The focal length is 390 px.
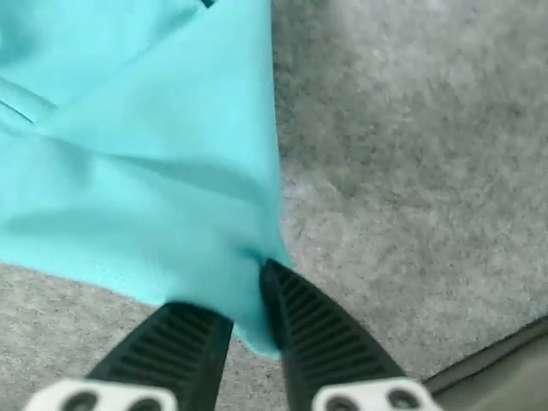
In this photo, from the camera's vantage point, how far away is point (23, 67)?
6.75 inches

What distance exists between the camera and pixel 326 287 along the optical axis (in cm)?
22.2

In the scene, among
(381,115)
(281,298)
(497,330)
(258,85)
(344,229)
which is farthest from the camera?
(497,330)

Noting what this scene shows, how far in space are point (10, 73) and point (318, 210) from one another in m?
0.157

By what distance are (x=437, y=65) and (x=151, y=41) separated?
0.128 metres

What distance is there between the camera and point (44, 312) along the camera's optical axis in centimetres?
22.3

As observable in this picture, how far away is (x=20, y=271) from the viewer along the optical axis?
0.213 metres

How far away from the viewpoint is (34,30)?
0.164 m

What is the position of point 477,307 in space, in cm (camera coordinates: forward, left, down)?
(22.9, -11.5, 6.0)

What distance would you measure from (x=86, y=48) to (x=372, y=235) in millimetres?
164

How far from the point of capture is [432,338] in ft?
0.777

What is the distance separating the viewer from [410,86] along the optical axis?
0.597ft

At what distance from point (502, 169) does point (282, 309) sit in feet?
0.500

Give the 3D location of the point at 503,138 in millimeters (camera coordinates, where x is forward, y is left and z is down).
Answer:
(192, -110, -34)

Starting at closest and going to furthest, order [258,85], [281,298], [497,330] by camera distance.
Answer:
[281,298], [258,85], [497,330]

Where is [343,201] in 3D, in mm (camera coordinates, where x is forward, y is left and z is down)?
(203, -32, -2)

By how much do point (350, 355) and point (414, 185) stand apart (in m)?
0.132

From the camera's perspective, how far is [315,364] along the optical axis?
0.284 ft

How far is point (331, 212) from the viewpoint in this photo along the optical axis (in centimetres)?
20.5

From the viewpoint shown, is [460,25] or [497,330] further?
[497,330]

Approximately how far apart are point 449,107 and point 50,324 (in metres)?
0.249

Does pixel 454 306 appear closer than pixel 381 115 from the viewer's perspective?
No
